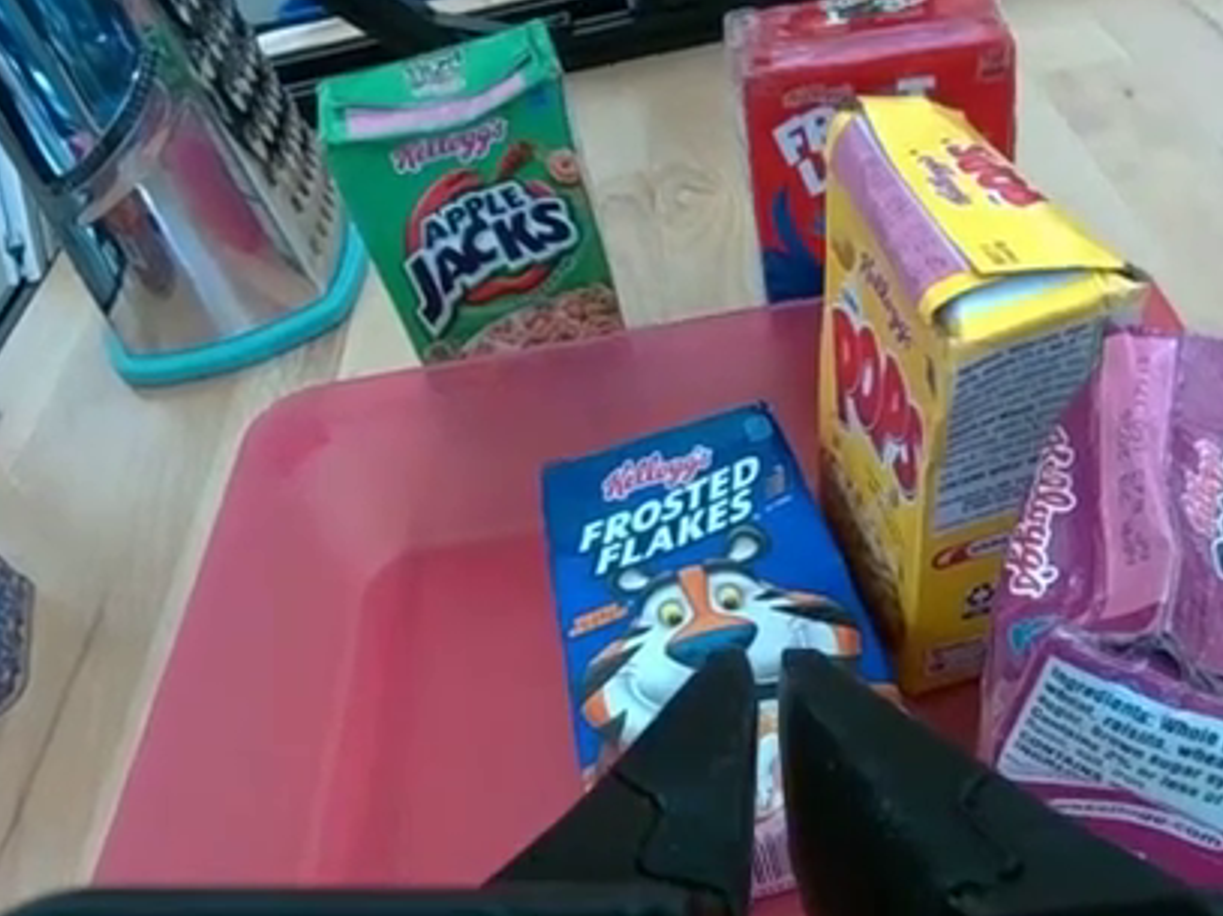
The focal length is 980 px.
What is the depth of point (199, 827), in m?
0.224
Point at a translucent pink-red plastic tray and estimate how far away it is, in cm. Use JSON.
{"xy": [353, 755], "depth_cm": 27.6}
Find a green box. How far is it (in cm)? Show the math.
Pixel: (440, 124)
Endpoints: (362, 236), (582, 174)
Size in pixels = √((582 - 362)² + (236 - 174)²) = 229 px
Actual size ≈ 7.1 cm
Distance from the camera = focal length · actual size / size in pixels = 980 · 7.1 / 229 = 30.4 cm
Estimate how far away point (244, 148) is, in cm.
38.9
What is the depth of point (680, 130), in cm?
48.7
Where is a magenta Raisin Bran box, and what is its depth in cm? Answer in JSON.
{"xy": [1194, 653], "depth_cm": 12.3}
